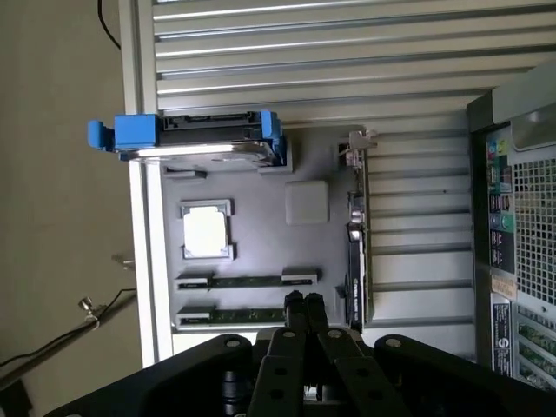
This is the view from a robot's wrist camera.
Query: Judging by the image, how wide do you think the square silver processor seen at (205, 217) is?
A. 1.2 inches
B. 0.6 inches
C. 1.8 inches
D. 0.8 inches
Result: C
